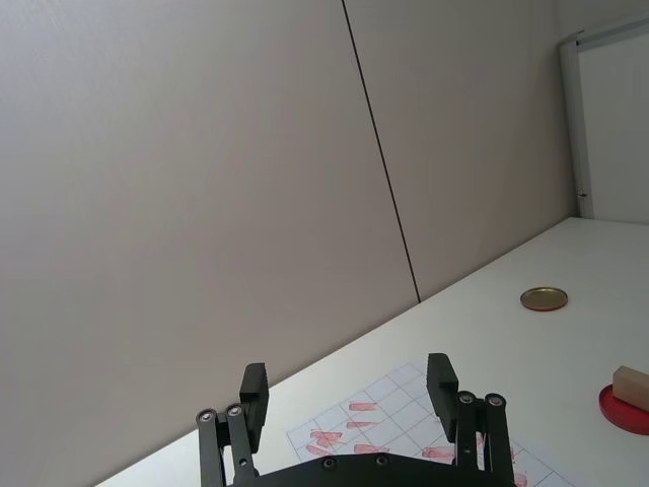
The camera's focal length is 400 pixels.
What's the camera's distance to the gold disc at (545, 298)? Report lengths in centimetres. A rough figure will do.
56cm.

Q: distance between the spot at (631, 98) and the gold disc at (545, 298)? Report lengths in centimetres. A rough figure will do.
45cm.

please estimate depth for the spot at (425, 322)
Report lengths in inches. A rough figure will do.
22in.

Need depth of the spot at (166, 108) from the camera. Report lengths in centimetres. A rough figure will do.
50cm.

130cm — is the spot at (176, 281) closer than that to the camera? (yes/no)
Yes.

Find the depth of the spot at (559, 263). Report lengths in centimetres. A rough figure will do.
64cm.

